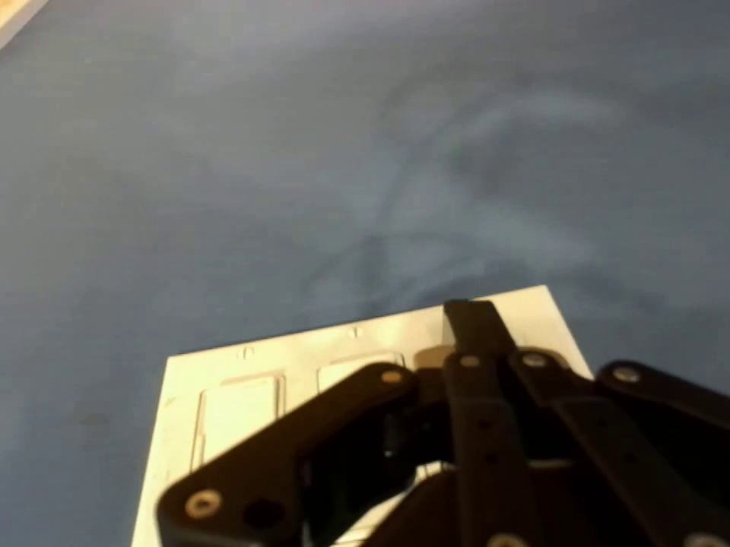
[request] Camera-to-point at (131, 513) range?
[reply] roughly 20.3 centimeters
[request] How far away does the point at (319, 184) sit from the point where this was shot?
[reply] roughly 31.6 centimeters
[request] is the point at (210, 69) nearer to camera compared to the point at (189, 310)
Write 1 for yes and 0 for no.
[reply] 0
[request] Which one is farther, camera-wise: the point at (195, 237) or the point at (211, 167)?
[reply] the point at (211, 167)
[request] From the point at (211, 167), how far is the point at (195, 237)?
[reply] roughly 7.0 centimeters
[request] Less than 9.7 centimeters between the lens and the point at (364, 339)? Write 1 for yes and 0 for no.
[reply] 0
